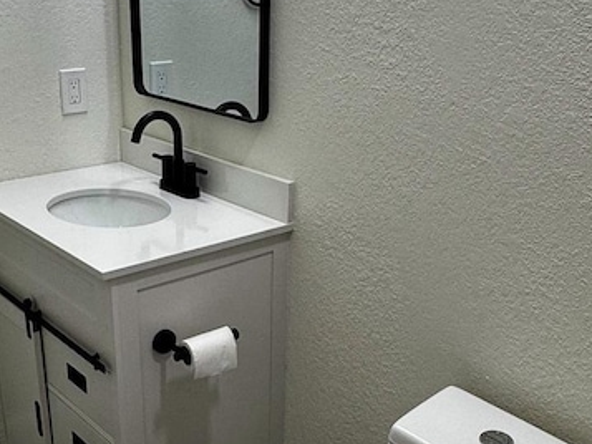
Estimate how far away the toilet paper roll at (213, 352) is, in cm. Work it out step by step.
Edges: (188, 364), (237, 348)
Real size ≈ 10.9 cm
Size in the image = √((237 - 188)² + (364 - 348)²) = 52 px
Focal length ≈ 770 px
Distance from the camera = focal length · real size / size in the image = 770 · 10.9 / 52 = 161.4 cm
